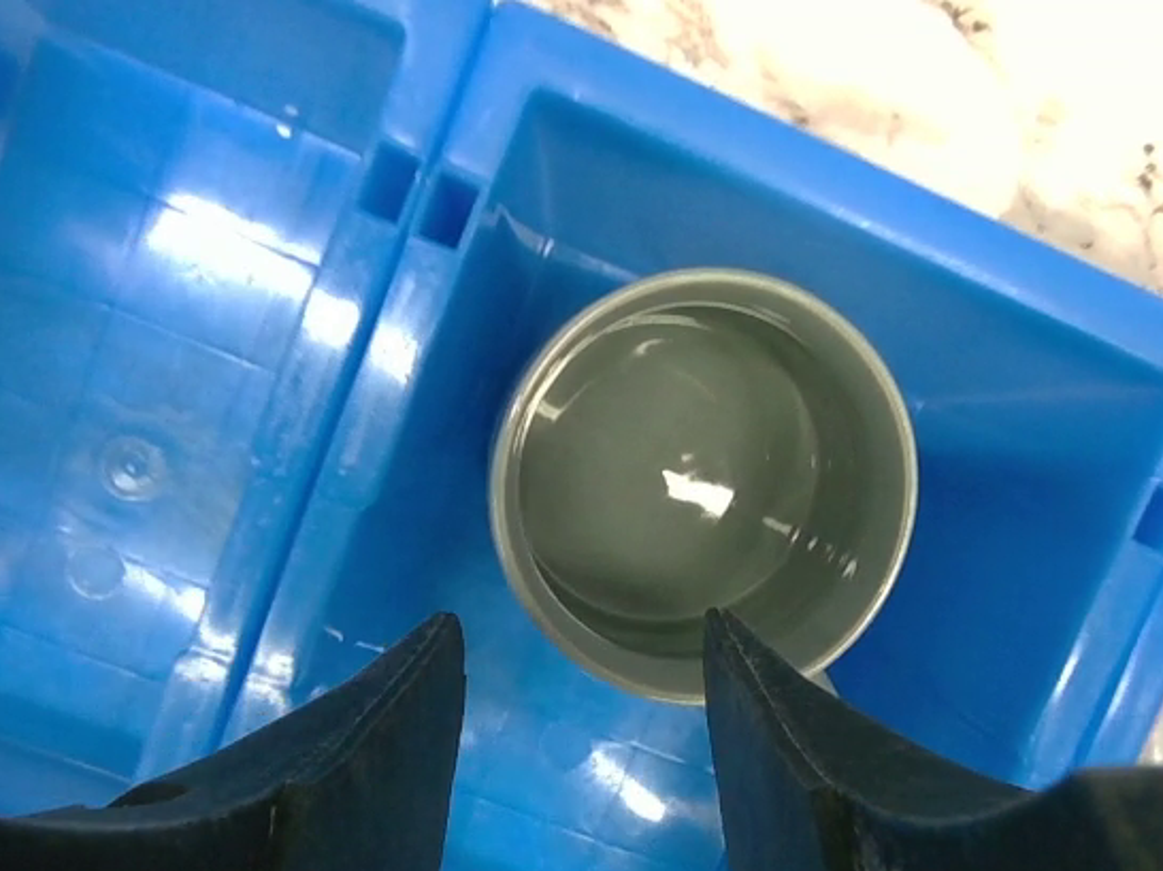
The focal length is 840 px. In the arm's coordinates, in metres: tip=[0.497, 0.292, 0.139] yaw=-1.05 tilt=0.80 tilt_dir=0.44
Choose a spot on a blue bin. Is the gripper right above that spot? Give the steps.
Blue bin: pixel (171, 182)
Where the gripper would land: (572, 555)
Error right in the picture ≈ -0.112 m
Error up in the picture ≈ 0.112 m
Picture right, in the arm's axes = (cos(yaw), sin(yaw)) = (cos(-1.05), sin(-1.05)) = (0.498, -0.867)
Picture up, in the arm's axes = (-sin(yaw), cos(yaw)) = (0.867, 0.498)
Move = error right × picture right + error up × picture up = -0.112 × (0.498, -0.867) + 0.112 × (0.867, 0.498) = (0.041, 0.153) m
New position = tip + move = (0.497, 0.292) + (0.041, 0.153) = (0.538, 0.445) m
Length of the move = √(0.041² + 0.153²) = 0.158 m
Lined up (within 0.02 m)? 0.158 ≥ 0.02, so no
